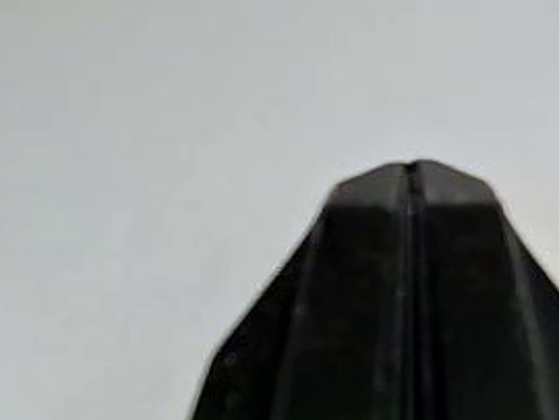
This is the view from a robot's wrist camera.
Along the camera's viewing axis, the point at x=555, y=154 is 101 mm out.
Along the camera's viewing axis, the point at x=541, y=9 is 122 mm out.
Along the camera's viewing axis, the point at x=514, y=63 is 116 mm out.
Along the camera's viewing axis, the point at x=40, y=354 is 118 mm out.
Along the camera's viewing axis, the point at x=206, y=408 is 65 mm out.
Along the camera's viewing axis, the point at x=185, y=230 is 122 mm out.
